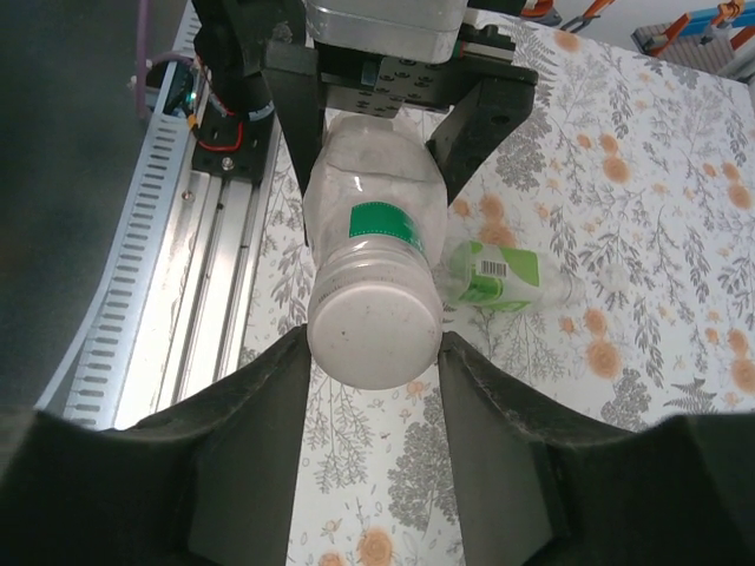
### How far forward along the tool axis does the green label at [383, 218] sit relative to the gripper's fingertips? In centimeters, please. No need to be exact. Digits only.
4

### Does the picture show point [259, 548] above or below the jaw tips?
below

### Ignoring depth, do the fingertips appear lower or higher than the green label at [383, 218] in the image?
lower

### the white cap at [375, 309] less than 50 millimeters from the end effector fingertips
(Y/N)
Y

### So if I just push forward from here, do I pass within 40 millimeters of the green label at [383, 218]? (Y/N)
Y

